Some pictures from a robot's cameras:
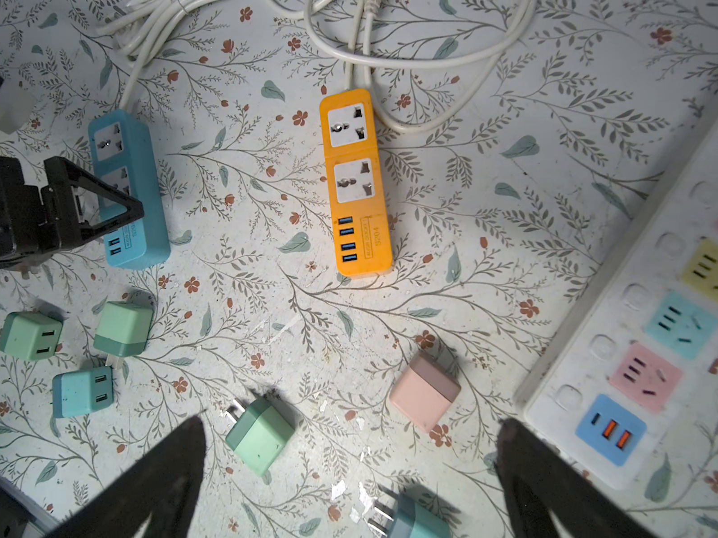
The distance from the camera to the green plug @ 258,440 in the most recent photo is 0.263 metres.
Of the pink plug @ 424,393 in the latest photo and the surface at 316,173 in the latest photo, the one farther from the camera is the surface at 316,173 in the latest photo.
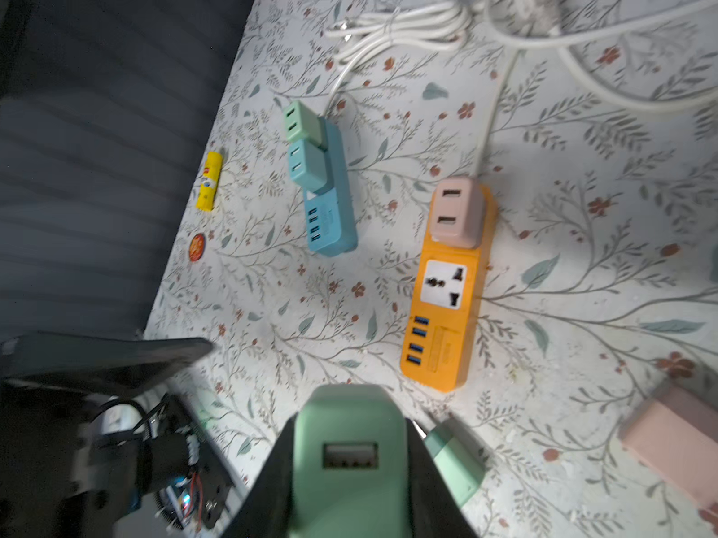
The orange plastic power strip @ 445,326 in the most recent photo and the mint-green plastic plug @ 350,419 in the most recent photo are 0.191 metres apart.
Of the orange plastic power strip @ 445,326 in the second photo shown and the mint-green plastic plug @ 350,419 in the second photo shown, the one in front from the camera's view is the mint-green plastic plug.
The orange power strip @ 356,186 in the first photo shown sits 0.265 metres from the camera.
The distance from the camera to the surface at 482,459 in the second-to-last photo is 0.257 metres.
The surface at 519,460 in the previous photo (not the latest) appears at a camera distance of 0.087 metres.
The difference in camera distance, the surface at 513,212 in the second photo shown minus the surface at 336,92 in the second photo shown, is -0.145 metres.
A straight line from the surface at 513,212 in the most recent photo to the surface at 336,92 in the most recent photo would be 0.281 metres long.
